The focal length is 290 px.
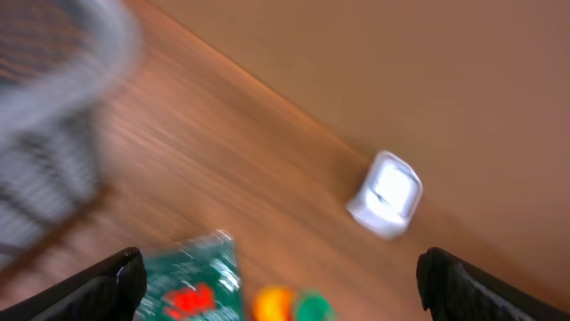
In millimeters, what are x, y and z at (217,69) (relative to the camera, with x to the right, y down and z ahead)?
(-140, -190, 592)

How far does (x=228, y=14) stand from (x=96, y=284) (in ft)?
1.780

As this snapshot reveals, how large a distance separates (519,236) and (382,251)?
1.309 ft

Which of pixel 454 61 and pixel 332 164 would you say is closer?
pixel 454 61

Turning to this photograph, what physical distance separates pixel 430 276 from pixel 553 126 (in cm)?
55.9

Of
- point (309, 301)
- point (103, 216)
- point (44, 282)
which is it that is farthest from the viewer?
point (309, 301)

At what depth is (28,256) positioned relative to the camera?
13.57 inches

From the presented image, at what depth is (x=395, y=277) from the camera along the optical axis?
1.775 ft

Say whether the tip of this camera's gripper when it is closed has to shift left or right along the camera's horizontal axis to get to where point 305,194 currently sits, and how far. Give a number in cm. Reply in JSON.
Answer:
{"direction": "right", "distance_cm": 3.6}

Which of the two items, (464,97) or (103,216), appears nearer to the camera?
(103,216)

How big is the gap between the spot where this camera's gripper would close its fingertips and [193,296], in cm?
34.9

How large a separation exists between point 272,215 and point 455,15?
0.407 meters

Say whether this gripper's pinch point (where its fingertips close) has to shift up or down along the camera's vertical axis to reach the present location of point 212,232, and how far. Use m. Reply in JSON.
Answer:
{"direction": "down", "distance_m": 0.075}

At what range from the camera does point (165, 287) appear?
14.85 inches

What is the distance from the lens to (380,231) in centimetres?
56.5

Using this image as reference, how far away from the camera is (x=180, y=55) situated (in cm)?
56.9

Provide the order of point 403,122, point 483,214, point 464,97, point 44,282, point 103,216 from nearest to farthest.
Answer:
1. point 44,282
2. point 103,216
3. point 464,97
4. point 403,122
5. point 483,214

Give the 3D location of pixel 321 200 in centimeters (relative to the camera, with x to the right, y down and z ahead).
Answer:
(6.6, 7.3, 55.2)

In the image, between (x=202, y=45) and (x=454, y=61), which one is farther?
(x=202, y=45)

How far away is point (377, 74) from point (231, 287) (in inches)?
16.72

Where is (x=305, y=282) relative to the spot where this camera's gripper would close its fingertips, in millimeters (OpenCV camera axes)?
(32, 162, 373)

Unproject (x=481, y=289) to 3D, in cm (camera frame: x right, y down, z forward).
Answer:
(4.7, 3.1, 6.9)

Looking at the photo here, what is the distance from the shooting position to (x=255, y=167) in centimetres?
52.7

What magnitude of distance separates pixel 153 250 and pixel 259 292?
6.53 inches

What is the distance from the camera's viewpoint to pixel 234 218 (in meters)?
0.469

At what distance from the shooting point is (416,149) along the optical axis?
617mm

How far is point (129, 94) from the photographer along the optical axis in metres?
0.490
